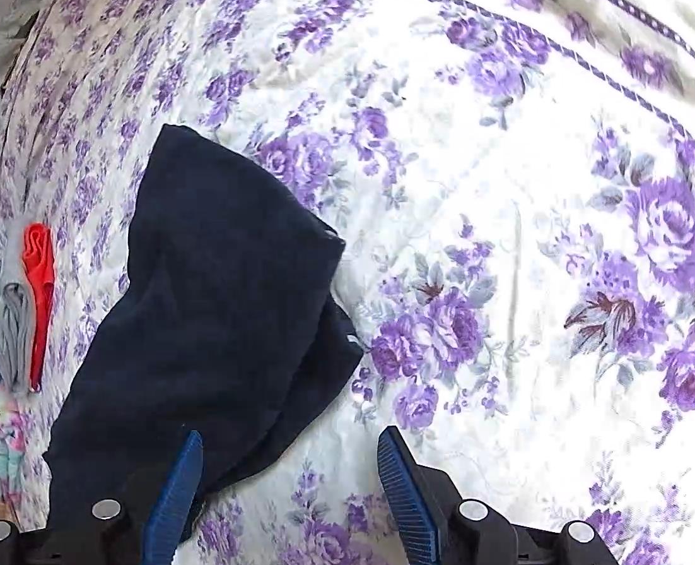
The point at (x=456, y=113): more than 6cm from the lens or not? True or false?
True.
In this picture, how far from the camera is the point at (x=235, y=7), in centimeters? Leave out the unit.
21.9
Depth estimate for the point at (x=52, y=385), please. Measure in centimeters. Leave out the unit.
38.9
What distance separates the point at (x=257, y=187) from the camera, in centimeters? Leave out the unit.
16.1
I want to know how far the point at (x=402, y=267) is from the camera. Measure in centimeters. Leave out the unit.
12.9
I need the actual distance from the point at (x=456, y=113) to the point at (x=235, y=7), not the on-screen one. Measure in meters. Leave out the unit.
0.203
